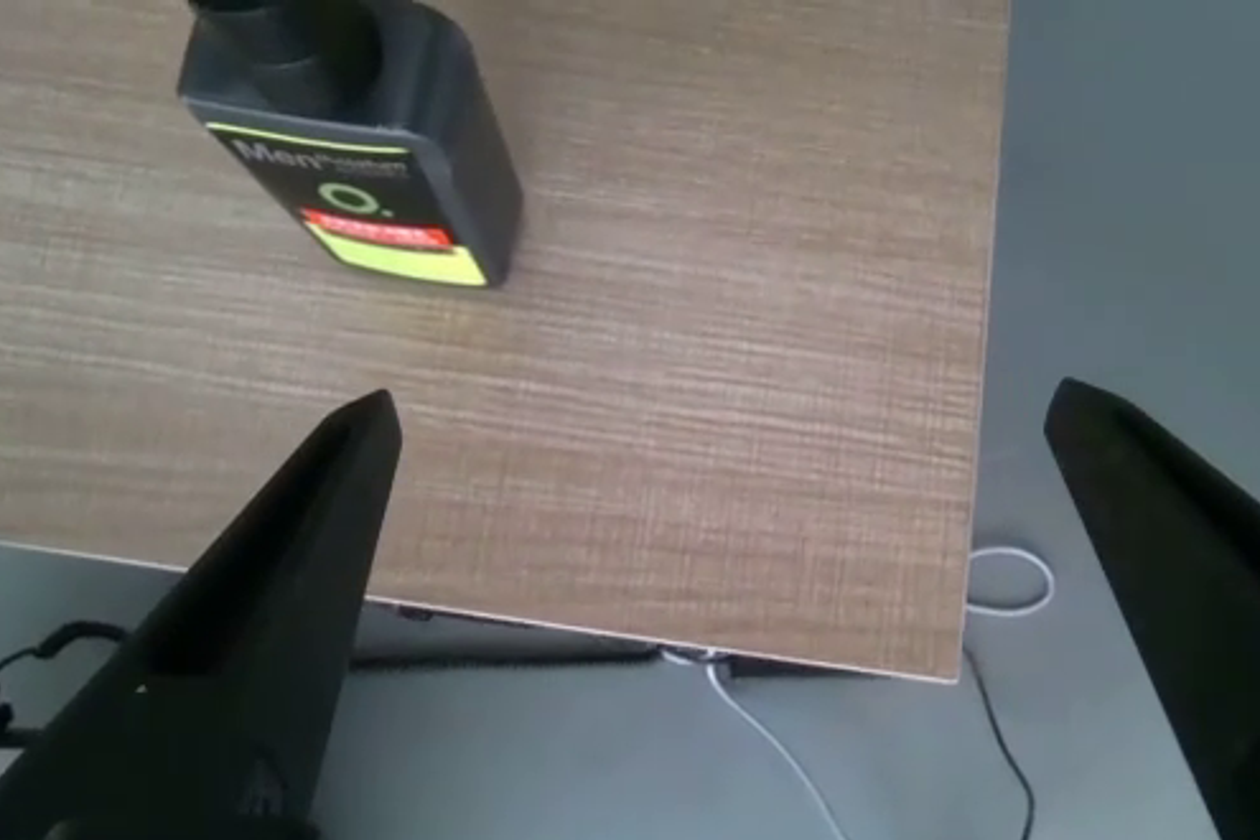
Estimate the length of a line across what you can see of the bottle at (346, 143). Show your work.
Actual size ≈ 7.2 cm
Edges: (222, 143), (502, 143)
Apparent size = 502 − 222 = 280 px
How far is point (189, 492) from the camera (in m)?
0.280
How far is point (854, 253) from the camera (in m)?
0.295
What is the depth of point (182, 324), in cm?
29.0
